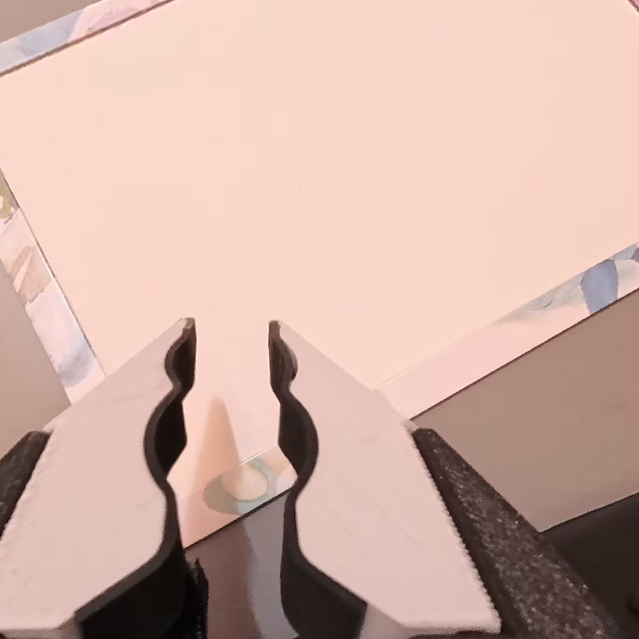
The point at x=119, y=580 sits 6.1 cm from the camera.
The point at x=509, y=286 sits 21.1 cm from the camera.
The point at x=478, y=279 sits 21.0 cm from the camera.
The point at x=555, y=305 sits 21.1 cm from the camera.
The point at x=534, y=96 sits 24.2 cm from the camera.
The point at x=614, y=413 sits 20.1 cm from the camera.
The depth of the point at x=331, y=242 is 20.5 cm.
